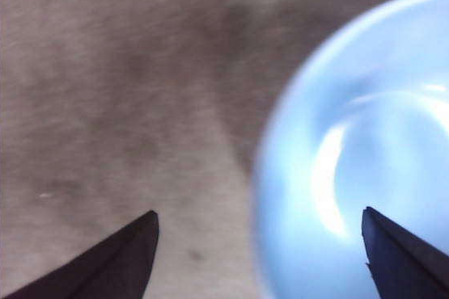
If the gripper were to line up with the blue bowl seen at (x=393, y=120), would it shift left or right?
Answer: right
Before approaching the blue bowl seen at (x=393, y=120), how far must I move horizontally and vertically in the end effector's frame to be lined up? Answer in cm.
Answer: right by 5.3 centimeters / up by 2.2 centimeters
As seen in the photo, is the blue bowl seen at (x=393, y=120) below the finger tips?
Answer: no
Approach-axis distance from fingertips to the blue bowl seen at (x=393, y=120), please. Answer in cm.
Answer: 3.9 centimeters
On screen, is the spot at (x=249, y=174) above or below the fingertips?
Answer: above
